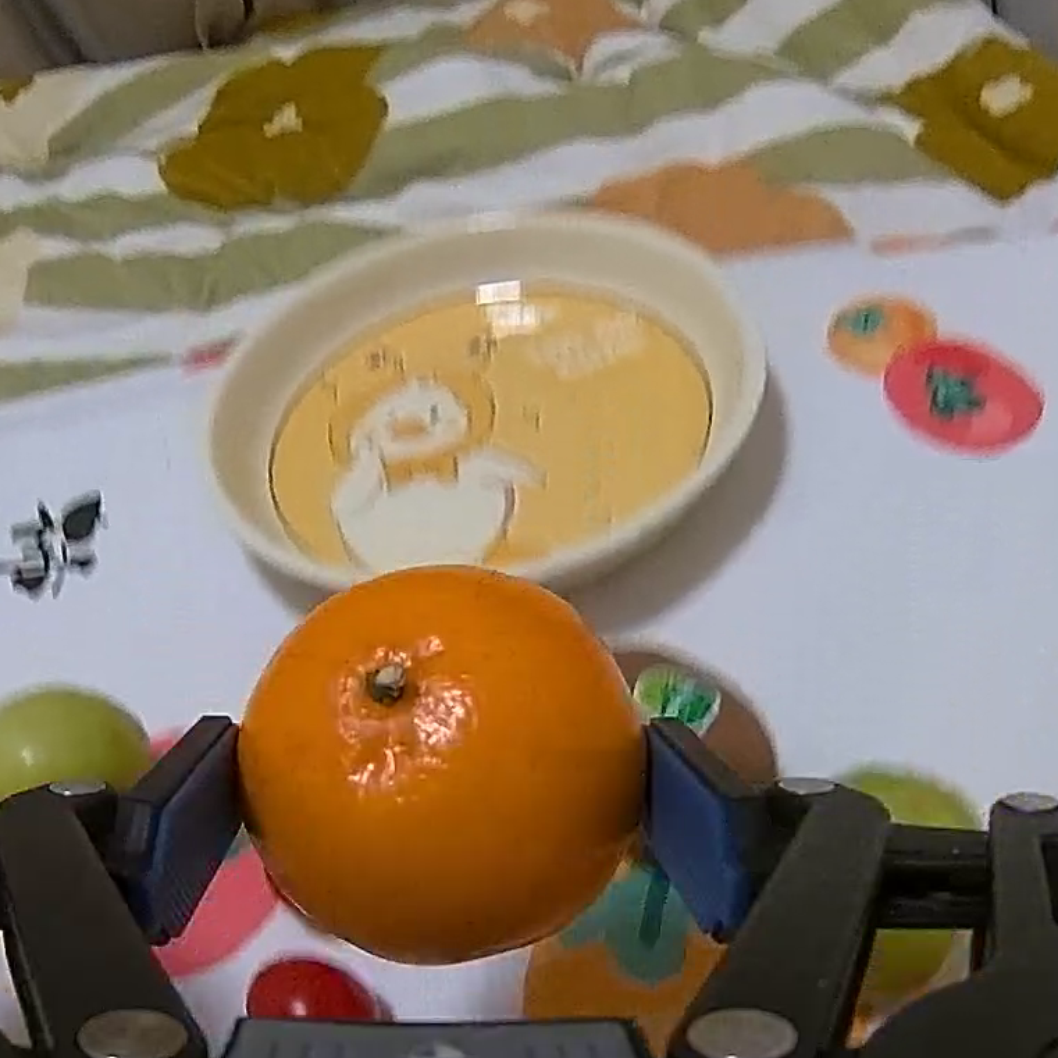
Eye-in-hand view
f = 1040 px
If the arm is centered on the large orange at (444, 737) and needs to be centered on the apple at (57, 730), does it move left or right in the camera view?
Left.

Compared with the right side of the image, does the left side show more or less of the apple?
More.

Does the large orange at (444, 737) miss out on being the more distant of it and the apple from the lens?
Yes.

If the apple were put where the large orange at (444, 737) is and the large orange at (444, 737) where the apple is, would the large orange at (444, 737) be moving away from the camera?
Yes.

